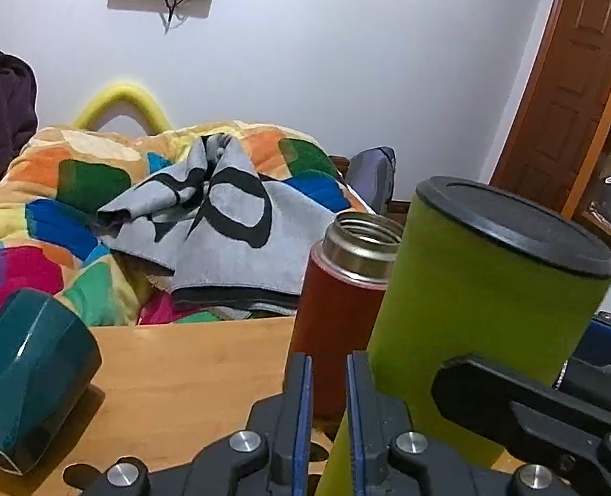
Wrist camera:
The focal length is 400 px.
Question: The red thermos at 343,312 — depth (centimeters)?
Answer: 21.2

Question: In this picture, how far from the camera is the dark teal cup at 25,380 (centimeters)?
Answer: 15.6

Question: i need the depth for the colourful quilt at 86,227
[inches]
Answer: 23.8

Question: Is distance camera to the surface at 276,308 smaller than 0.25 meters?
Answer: No.

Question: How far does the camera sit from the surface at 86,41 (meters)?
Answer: 1.274

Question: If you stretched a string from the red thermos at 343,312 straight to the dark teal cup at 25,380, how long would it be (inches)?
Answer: 6.9

